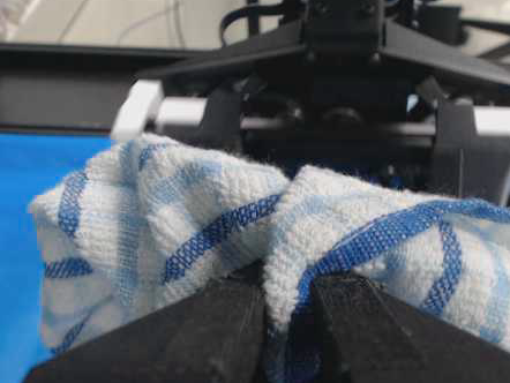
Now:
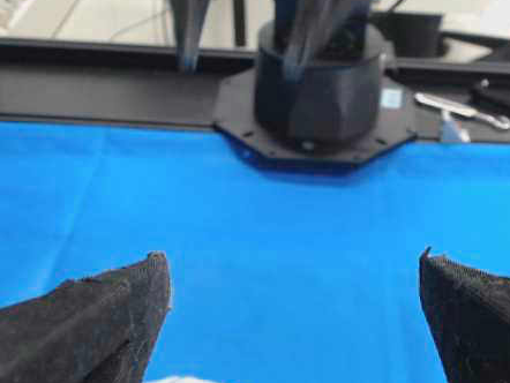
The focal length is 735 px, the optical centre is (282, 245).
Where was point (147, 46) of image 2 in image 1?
[154, 49]
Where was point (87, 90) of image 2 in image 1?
[93, 97]
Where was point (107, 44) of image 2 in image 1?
[114, 47]
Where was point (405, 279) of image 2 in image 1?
hidden
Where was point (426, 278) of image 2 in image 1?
on the gripper
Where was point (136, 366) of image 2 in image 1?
on the gripper
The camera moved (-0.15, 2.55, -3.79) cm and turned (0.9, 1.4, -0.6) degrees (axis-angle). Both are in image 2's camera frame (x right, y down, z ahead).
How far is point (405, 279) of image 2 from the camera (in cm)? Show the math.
Same point in image 1: hidden, so can't triangulate
Depth ≈ 56.6 cm
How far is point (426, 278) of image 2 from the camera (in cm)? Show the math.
Same point in image 1: it moves with the camera, so can't triangulate
Depth ≈ 15.9 cm
